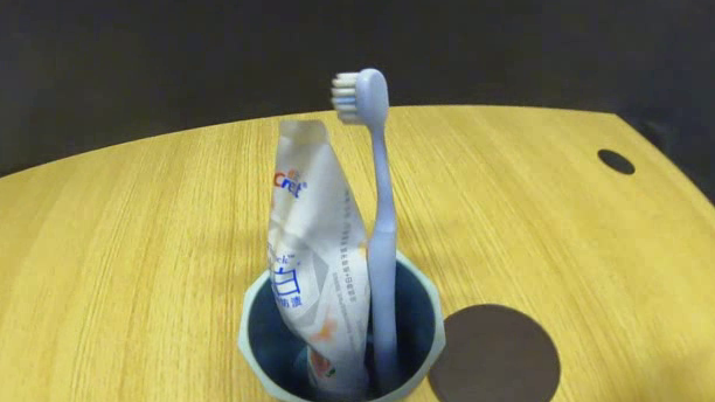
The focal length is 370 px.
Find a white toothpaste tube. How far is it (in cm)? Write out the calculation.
Position in the image: (323, 251)
Endpoints: (269, 264), (366, 258)
Size in the image = √((366 - 269)² + (264 - 258)²) = 97 px
True size ≈ 3.7 cm
Distance from the camera = focal length · true size / size in the image = 370 · 3.7 / 97 = 14.1 cm
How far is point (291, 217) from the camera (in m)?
0.132
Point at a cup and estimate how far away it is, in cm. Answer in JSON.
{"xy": [416, 319], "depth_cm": 17.7}
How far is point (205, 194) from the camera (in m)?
0.352
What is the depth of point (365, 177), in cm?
36.1
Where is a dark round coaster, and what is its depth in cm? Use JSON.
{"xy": [494, 374], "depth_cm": 22.4}
